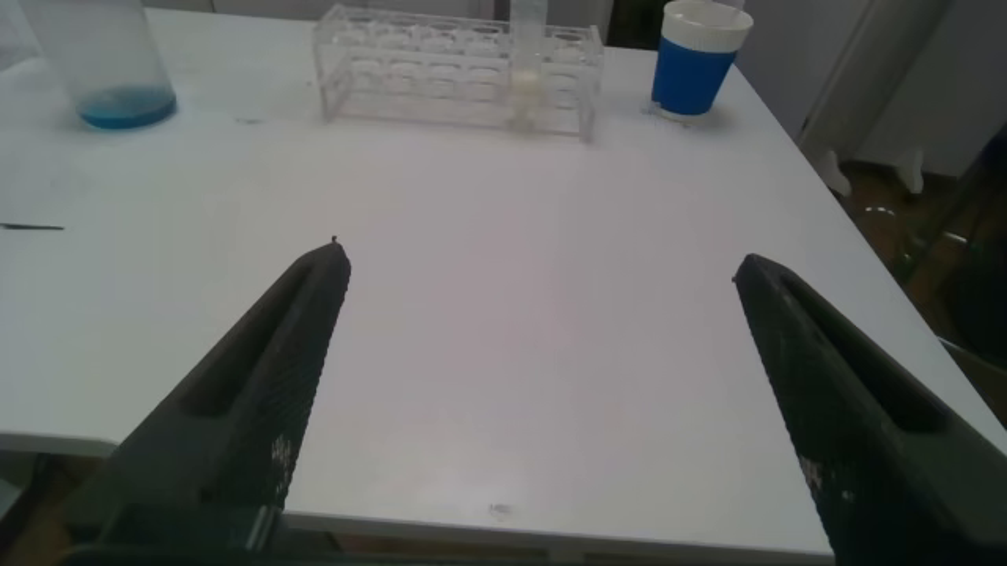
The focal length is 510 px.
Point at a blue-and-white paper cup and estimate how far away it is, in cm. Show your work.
Position in the image: (704, 30)
Edge pixels: (657, 55), (731, 65)
Apparent size = sqrt((731 - 657)^2 + (65 - 55)^2) = 75 px
True size: about 6.5 cm
Depth = focal length * true size / apparent size = 510 * 6.5 / 75 = 44.2 cm
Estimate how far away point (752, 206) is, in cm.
39.4
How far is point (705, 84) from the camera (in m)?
0.463
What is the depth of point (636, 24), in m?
2.612
